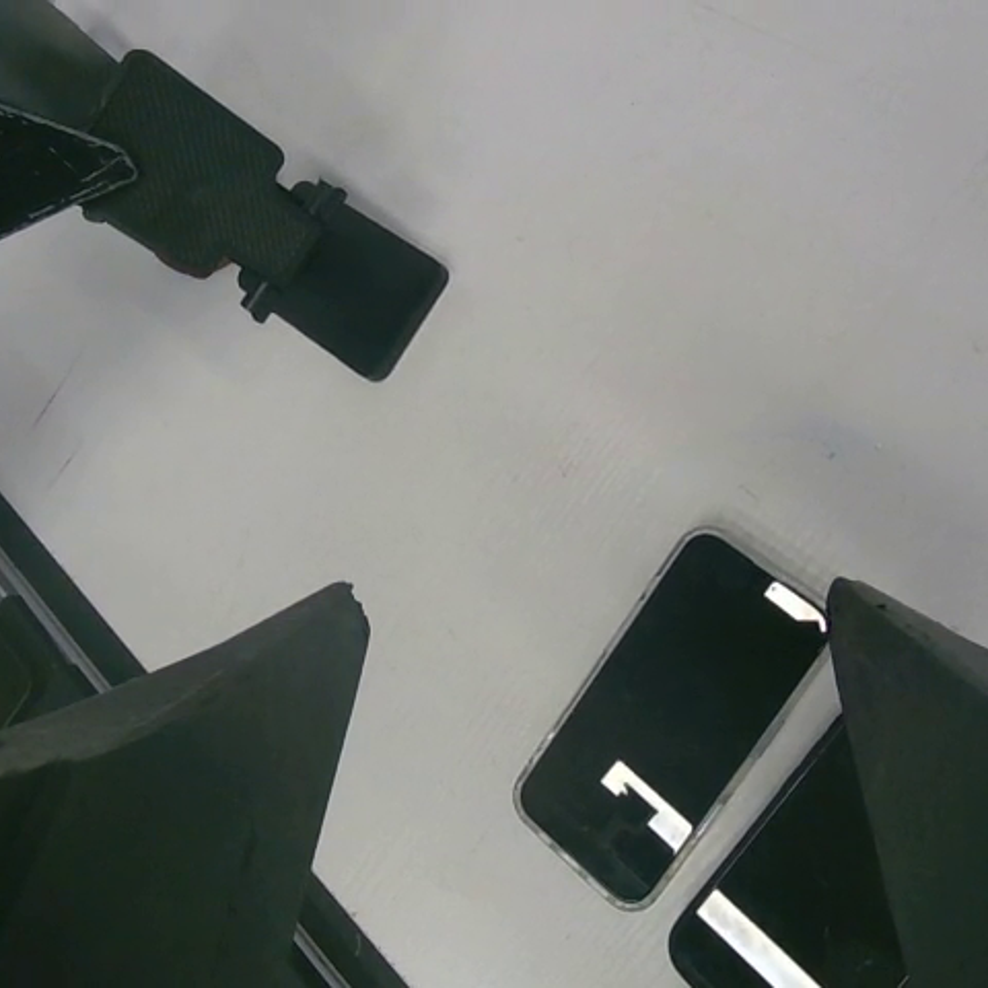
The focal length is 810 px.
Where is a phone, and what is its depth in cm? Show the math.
Location: (690, 690)
Edges: (572, 863), (771, 572)
Apparent span = sqrt((771 - 572)^2 + (863 - 572)^2) = 353 px
Physical span ≈ 14.7 cm
Distance from the camera = focal length * physical span / apparent span = 810 * 14.7 / 353 = 33.7 cm
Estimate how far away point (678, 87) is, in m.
0.378
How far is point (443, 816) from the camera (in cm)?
36.3
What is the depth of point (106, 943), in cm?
7.4
